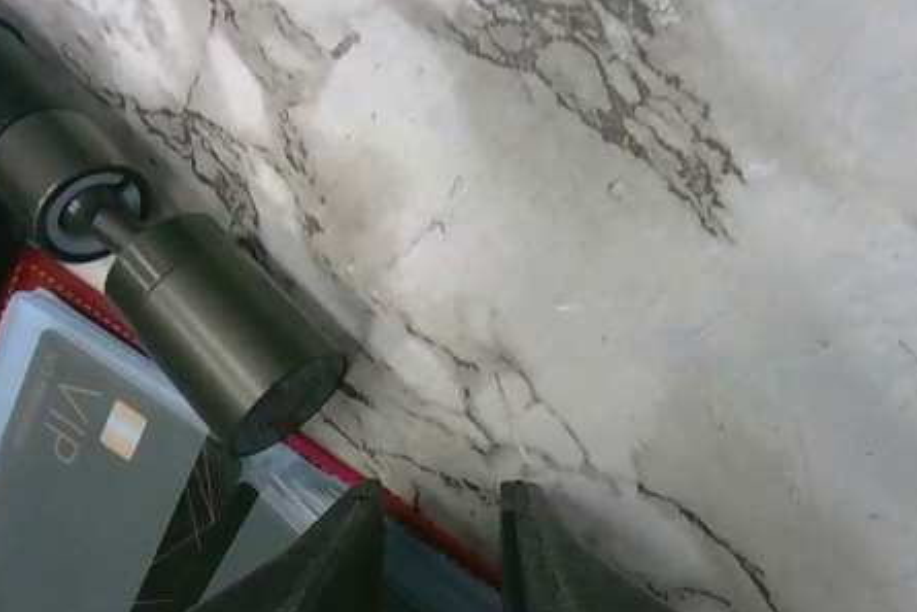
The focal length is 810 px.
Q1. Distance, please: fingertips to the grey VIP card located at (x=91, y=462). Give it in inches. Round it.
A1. 3

